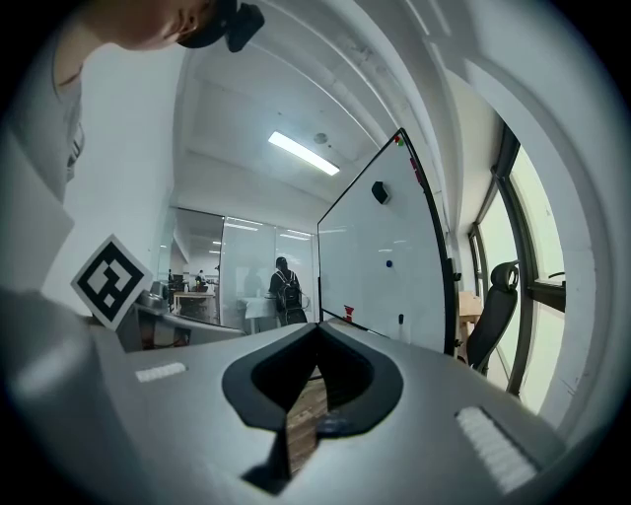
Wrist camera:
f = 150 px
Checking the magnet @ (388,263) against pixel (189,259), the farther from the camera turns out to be pixel (189,259).
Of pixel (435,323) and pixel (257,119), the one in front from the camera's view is pixel (435,323).
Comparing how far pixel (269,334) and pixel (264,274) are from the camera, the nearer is pixel (269,334).
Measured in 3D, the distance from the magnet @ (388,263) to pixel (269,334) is 0.6 m.
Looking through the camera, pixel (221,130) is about 1.9 m away.
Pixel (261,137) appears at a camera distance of 2.1 m.
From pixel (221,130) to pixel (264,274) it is 2.8 m.
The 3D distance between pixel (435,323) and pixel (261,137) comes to 3.1 m.
